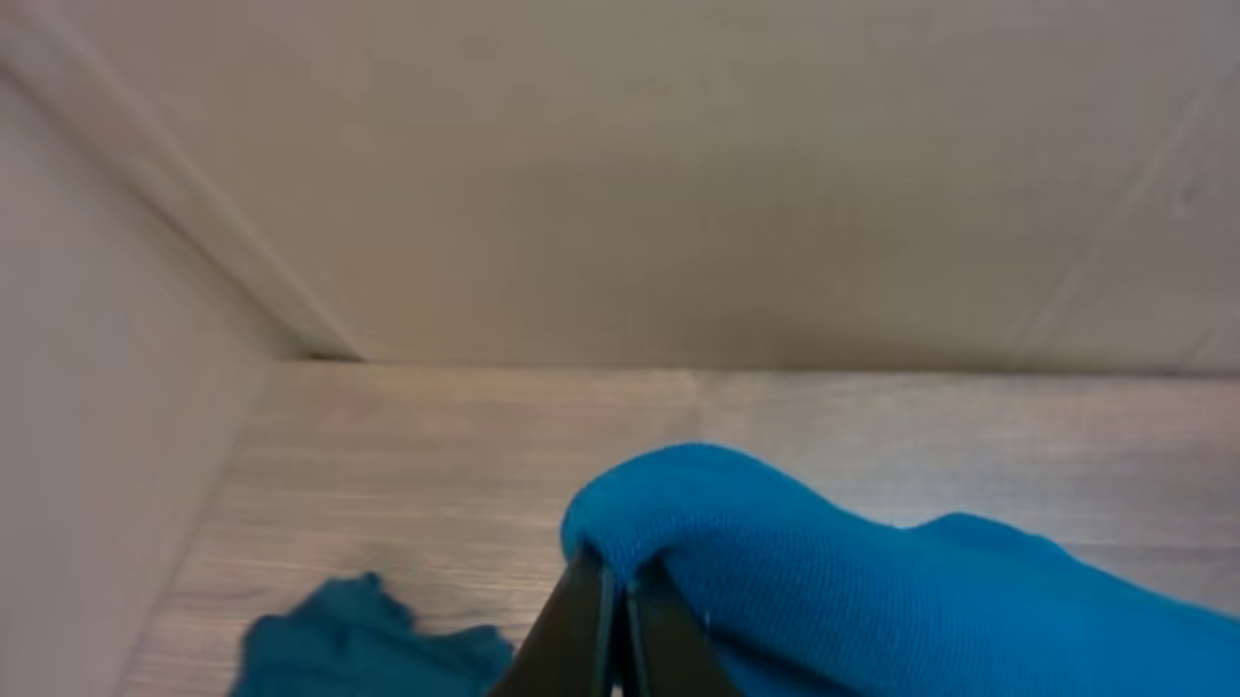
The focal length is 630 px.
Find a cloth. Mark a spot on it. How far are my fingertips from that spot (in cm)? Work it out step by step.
Where the fingertips would meet: pixel (616, 572), depth: about 9.5 cm
Cloth: pixel (341, 649), depth: about 47.6 cm
Ahead = object depth - fingertip depth = 47.6 - 9.5 = 38.1 cm
Right of the fingertips: about -21.3 cm
Down from the fingertips: about 19.5 cm
Straight-line distance = sqrt(ahead^2 + right^2 + down^2) = sqrt(38.1^2 + (-21.3)^2 + 19.5^2) = 47.8 cm
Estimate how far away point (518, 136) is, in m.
0.44
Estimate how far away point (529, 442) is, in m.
0.64
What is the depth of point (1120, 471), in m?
0.54
